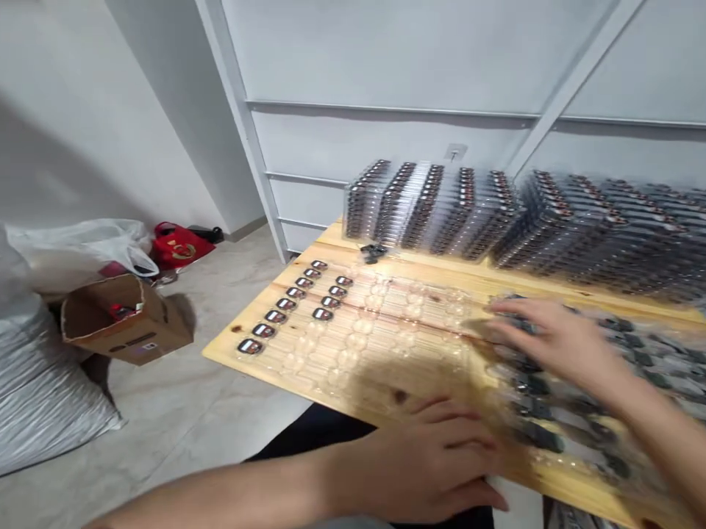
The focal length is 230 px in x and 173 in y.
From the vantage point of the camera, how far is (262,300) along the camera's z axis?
42.5cm

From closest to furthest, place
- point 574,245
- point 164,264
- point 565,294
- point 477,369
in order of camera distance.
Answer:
1. point 477,369
2. point 574,245
3. point 565,294
4. point 164,264

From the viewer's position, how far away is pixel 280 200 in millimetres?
1149

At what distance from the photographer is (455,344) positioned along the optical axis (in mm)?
384

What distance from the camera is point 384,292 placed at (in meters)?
0.462

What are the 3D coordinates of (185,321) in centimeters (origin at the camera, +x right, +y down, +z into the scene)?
(-82.5, 37.2, 110.9)

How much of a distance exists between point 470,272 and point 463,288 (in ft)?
0.228

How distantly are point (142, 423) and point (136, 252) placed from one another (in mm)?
1013

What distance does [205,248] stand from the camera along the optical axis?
1.574 m

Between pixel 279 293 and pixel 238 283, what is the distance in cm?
128.5

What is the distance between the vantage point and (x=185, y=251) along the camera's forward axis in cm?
144.9

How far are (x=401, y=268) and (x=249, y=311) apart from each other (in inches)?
13.04

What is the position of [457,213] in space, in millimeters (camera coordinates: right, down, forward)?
(202, -132, 471)

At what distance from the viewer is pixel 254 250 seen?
5.850ft

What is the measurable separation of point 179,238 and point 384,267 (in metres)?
1.453

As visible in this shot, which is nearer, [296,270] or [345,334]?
[345,334]

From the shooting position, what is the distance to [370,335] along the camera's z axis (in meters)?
0.386

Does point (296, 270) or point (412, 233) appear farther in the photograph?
point (412, 233)

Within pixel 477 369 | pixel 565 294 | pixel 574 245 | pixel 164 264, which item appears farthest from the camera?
pixel 164 264

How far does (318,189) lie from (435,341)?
1.096 m

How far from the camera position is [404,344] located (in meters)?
0.377

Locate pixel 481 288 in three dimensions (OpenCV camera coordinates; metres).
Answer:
(0.258, 0.064, 0.490)
